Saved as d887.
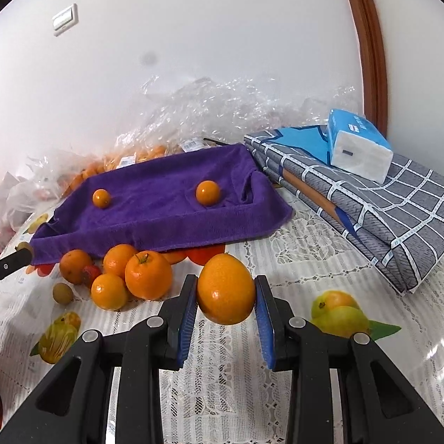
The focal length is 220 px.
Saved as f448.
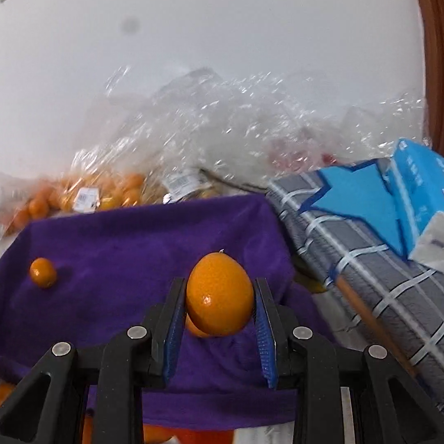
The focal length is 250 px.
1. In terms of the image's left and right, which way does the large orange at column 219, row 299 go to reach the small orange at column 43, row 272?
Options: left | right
left
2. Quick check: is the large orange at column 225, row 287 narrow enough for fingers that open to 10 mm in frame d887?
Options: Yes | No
No
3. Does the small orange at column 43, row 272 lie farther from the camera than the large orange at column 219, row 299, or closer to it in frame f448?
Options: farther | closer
farther
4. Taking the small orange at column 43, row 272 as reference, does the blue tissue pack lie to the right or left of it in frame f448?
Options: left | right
right
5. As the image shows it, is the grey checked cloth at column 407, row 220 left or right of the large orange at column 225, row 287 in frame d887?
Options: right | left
right
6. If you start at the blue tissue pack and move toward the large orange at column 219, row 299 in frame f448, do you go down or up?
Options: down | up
down
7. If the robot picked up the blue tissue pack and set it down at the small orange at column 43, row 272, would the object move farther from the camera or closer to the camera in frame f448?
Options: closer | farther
farther
